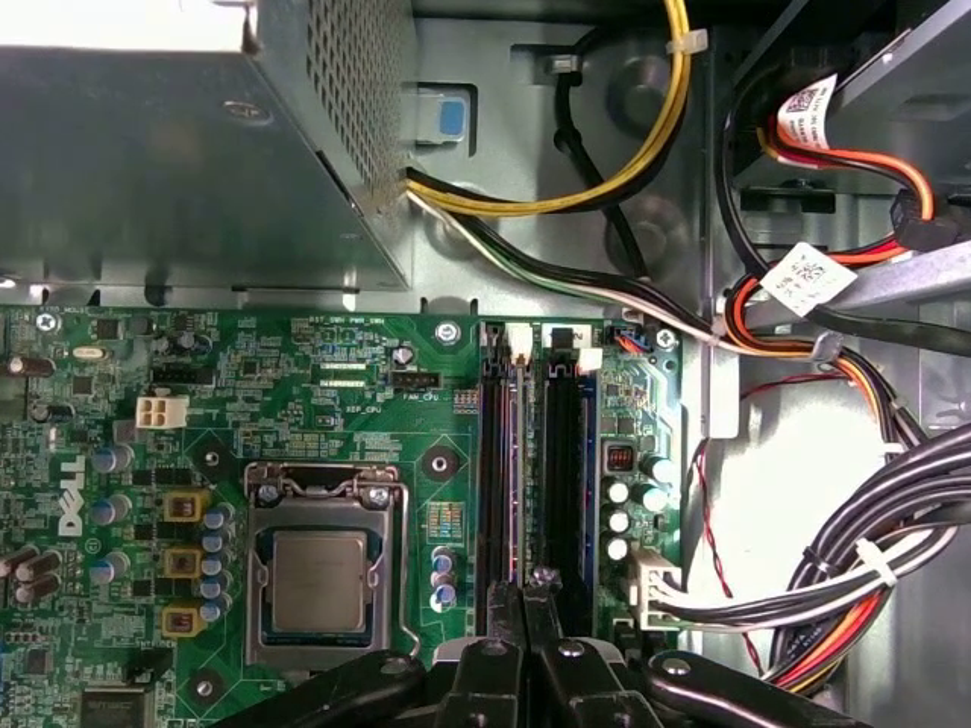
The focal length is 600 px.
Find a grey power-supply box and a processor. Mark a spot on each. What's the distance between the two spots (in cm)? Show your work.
Grey power-supply box: pixel (184, 169), depth: about 9.3 cm
Processor: pixel (320, 583), depth: about 19.2 cm
Difference in the image plane: about 9.9 cm
Depth difference = 19.2 - 9.3 = 9.9 cm
Straight-line distance = sqrt(difference in the image plane^2 + depth difference^2) = sqrt(9.9^2 + 9.9^2) = 14.0 cm
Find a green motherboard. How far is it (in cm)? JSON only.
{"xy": [305, 381], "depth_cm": 19.9}
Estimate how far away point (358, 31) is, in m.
0.111
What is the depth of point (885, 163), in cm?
13.3
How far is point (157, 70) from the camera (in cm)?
6.3
